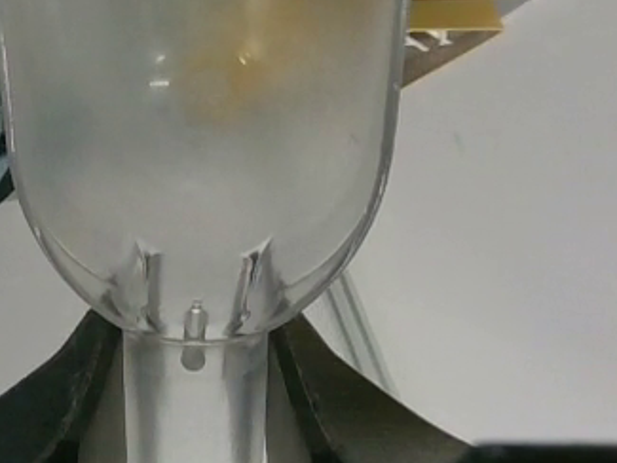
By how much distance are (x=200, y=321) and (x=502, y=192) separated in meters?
0.662

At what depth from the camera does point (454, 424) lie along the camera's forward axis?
2.790ft

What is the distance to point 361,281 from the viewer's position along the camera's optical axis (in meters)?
0.889

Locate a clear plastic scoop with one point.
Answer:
[194,27]

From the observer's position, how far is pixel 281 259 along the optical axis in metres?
0.117

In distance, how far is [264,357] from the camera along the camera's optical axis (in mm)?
117

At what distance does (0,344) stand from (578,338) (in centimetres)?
52.5

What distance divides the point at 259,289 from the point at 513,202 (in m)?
0.654

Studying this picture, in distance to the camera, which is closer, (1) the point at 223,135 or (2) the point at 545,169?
(1) the point at 223,135

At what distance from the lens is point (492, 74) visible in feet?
2.349

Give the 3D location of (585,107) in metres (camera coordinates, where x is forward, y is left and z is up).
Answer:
(0.670, -0.236, 0.108)

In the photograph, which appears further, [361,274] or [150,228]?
[361,274]

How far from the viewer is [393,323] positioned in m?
0.874

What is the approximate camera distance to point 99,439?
0.280 feet

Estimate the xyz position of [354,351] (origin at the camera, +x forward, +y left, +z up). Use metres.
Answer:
(0.873, -0.050, -0.138)

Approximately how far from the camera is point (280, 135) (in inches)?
4.57

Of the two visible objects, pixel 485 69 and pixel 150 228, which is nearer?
pixel 150 228
